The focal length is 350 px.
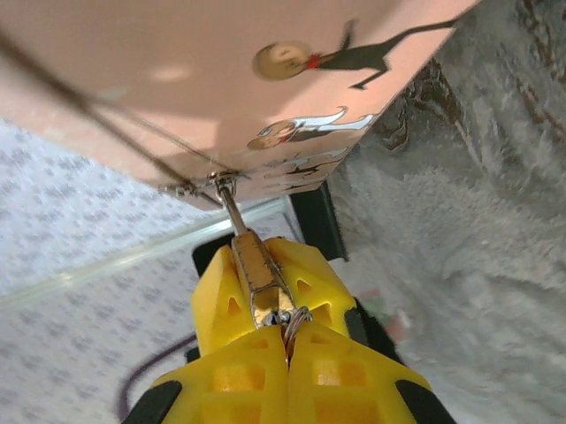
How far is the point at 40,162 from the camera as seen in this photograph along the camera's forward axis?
23.32 inches

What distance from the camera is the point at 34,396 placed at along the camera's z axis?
32.03 inches

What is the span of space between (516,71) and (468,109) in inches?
0.94

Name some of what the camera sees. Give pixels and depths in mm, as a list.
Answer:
- small brass padlock (262, 276): 94 mm

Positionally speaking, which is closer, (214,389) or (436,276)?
(214,389)

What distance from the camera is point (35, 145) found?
0.558m

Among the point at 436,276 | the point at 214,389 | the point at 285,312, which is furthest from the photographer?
the point at 436,276

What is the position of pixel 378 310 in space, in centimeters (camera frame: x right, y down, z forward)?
(9.7, 10.1, 35.4)

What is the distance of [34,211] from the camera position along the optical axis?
2.251ft

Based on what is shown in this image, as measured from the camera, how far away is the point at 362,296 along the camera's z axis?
1.341 feet

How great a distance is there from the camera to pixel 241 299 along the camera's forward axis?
10.9 cm

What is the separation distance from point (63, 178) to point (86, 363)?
482mm

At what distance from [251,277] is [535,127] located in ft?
0.288

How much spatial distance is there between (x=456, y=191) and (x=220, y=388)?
0.118m

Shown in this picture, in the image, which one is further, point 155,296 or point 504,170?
point 155,296

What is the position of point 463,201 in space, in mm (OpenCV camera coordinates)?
(72, -4, 138)

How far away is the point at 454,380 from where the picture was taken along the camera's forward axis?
21.9cm

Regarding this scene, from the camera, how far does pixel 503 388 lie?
0.162 metres
